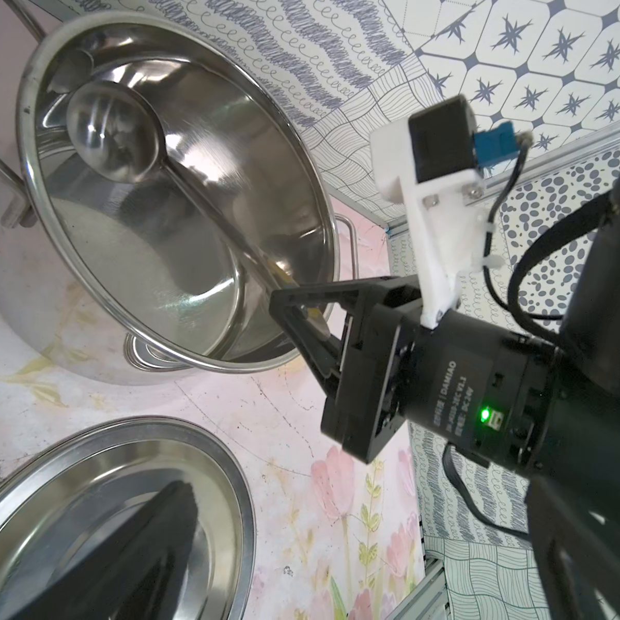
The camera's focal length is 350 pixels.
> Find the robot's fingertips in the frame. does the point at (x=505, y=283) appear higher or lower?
The point at (x=505, y=283) is higher in the frame.
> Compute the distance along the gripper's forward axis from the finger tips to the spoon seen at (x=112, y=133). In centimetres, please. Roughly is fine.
25 cm ahead.
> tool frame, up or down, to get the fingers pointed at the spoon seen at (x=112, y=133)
The gripper should go up.
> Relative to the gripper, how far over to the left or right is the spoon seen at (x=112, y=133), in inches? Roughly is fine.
Looks like 8 in to the left.
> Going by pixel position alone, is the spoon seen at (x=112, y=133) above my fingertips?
Yes.
